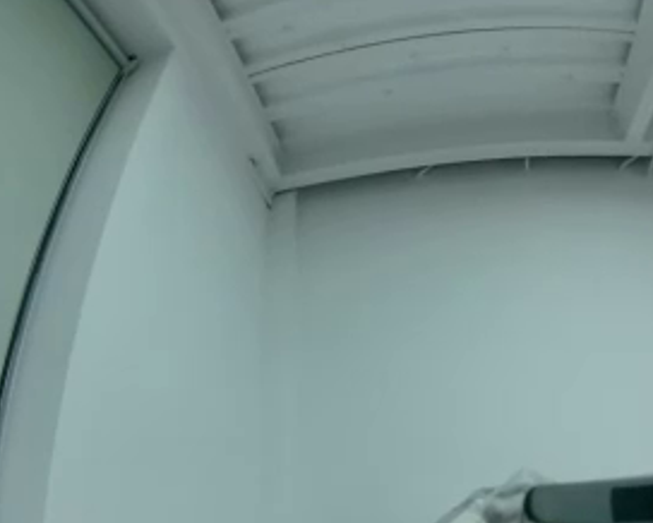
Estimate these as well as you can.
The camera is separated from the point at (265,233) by 1.9 meters.
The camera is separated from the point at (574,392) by 1.3 meters.
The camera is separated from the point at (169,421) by 0.8 meters.
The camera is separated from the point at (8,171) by 0.7 meters.
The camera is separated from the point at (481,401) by 1.4 meters.
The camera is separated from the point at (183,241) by 1.1 meters.
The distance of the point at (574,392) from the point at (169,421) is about 1.5 meters.
